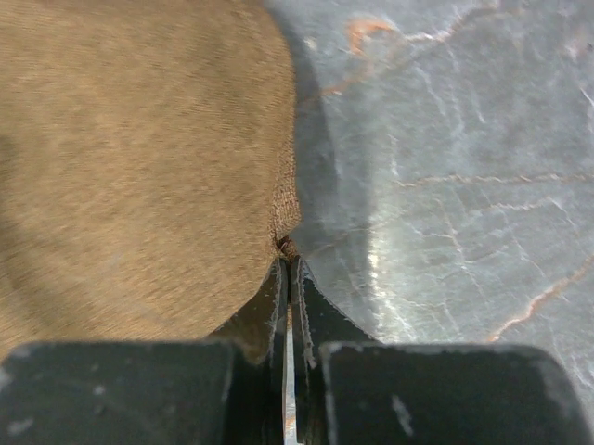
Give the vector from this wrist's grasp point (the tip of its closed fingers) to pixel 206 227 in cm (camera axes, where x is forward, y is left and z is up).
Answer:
(1.7, 3.5, 1.5)

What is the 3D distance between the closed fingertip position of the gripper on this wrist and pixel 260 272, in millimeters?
24

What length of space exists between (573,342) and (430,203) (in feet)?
0.283

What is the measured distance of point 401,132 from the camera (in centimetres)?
16.2

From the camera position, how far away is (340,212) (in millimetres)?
168

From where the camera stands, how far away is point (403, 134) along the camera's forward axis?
16.2 cm

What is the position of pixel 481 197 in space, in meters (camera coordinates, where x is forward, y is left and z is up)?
(0.164, -0.075, 0.010)

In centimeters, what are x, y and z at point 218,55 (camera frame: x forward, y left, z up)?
(15.8, 3.1, 6.6)

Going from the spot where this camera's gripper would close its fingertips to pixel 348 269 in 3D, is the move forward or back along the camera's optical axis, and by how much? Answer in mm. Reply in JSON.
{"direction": "forward", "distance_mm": 22}

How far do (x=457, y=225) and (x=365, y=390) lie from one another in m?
0.148

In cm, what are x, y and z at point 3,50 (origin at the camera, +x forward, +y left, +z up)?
(15.8, 11.7, 6.9)

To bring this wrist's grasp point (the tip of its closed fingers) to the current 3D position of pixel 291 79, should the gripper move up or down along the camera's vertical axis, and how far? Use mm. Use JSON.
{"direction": "up", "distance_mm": 74}

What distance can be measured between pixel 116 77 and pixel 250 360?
0.153 m

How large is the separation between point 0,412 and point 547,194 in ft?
0.599

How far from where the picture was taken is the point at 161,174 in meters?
0.164

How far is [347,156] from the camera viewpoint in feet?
0.541

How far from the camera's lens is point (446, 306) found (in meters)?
0.171

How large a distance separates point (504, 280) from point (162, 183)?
5.82 inches

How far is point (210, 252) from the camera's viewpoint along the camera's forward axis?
6.61 inches

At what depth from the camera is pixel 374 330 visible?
0.175m

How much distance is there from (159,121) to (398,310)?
12.7cm

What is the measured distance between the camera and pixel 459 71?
0.157 m
